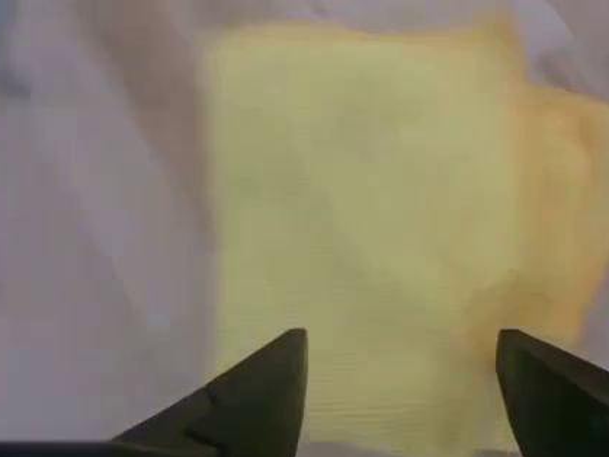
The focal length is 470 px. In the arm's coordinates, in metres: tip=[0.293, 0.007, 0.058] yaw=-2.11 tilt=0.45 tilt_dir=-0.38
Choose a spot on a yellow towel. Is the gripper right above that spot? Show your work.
Yellow towel: pixel (419, 176)
Going straight down, the gripper lands at: (401, 330)
Offset right in the picture ≈ 0.007 m
Offset up in the picture ≈ 0.056 m
Picture right, in the arm's axes = (cos(yaw), sin(yaw)) = (cos(-2.11), sin(-2.11)) = (-0.513, -0.858)
Picture up, in the arm's axes = (-sin(yaw), cos(yaw)) = (0.858, -0.513)
Move = offset right · picture right + offset up · picture up = 0.007 · (-0.513, -0.858) + 0.056 · (0.858, -0.513) = (0.044, -0.035) m
New position = tip + move = (0.293, 0.007) + (0.044, -0.035) = (0.337, -0.028) m
Distance to move = √(0.044² + (-0.035)²) = 0.056 m
Lined up (within 0.02 m)? 0.056 ≥ 0.02, so no
